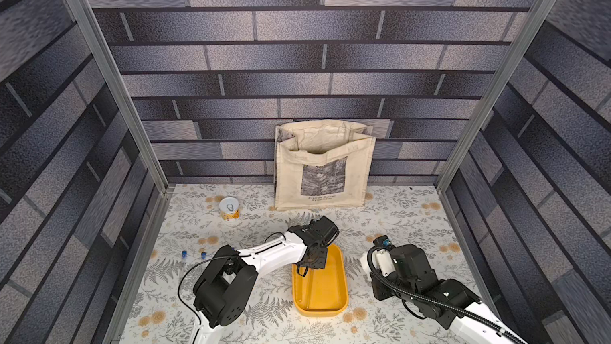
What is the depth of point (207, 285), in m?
0.558
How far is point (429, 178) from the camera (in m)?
1.261
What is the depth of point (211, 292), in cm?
55.2
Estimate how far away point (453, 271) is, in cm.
98.2
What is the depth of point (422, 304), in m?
0.555
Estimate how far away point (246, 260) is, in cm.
56.4
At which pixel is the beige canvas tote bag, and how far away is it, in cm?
(322, 163), 95.0 cm
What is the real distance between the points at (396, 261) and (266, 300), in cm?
46.1
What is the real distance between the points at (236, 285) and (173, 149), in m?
0.798
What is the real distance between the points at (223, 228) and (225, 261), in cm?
56.2
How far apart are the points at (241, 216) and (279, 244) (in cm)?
52.7
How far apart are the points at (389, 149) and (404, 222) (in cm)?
28.9
